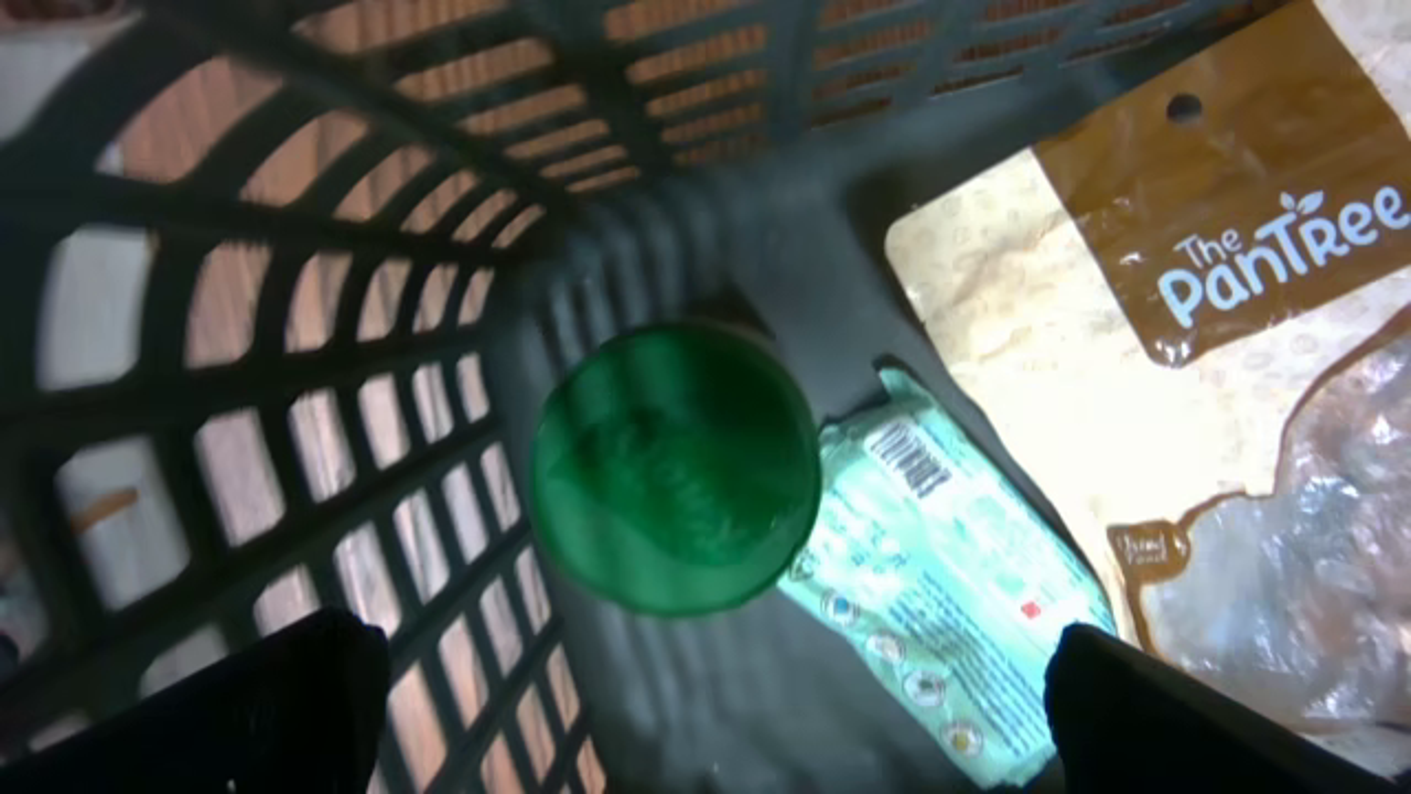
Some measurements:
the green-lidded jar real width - 65 mm
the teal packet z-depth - 230 mm
